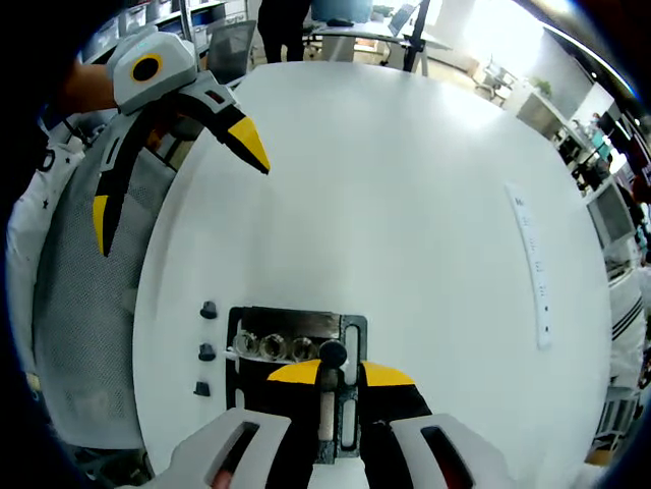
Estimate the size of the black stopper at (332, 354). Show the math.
Actual span ≈ 1.8 cm
Endpoints: (319, 354), (346, 354)
Apparent span = 346 - 319 = 27 px
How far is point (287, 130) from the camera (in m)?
0.297
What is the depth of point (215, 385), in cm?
17.2
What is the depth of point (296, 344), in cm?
14.9
